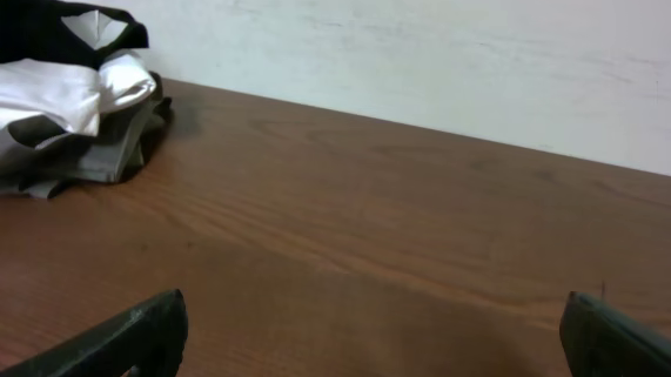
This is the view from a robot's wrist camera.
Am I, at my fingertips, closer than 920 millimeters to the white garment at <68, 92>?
Yes
